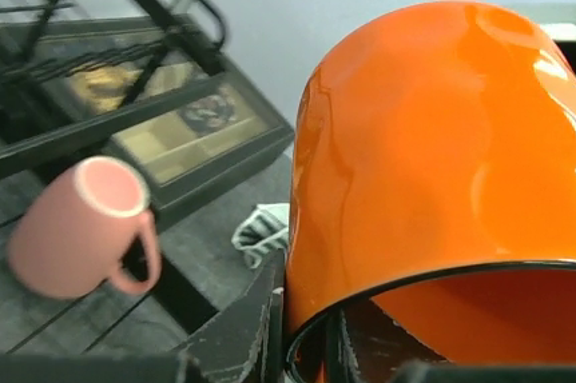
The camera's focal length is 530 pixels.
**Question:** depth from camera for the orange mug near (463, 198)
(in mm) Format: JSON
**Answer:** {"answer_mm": 93}

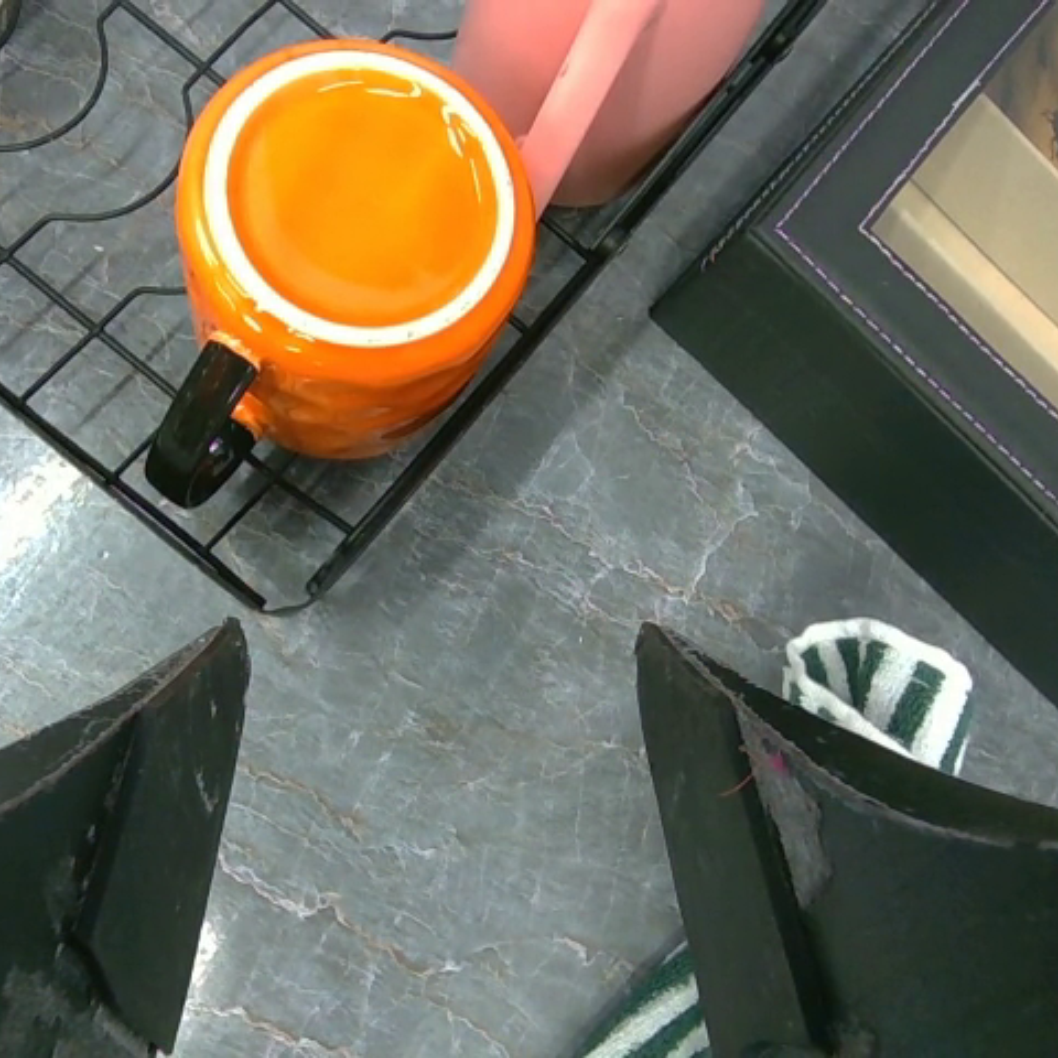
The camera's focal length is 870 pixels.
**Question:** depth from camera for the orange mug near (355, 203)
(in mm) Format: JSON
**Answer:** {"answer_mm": 196}

